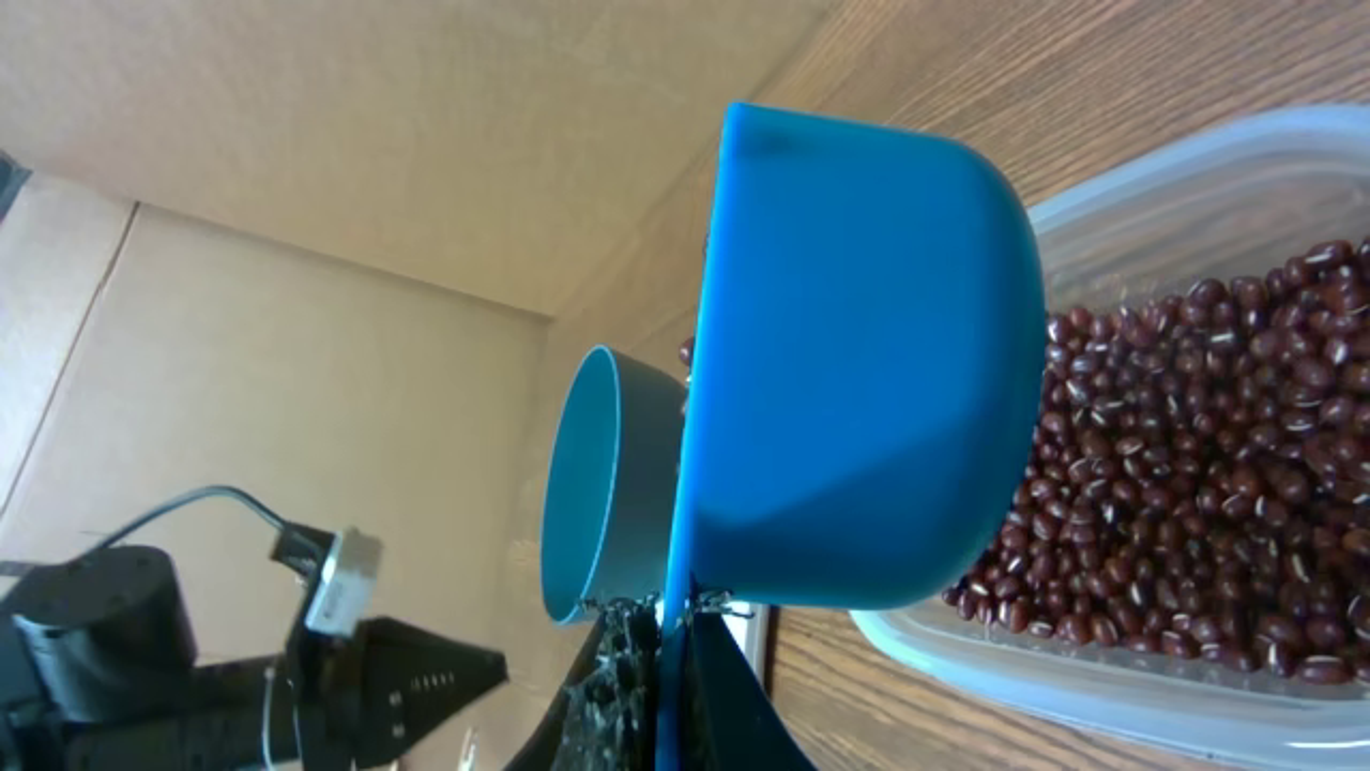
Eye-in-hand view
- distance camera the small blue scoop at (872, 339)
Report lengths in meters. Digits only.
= 0.093
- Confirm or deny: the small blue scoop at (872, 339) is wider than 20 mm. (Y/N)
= Y
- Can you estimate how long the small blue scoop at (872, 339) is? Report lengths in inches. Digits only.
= 2.7
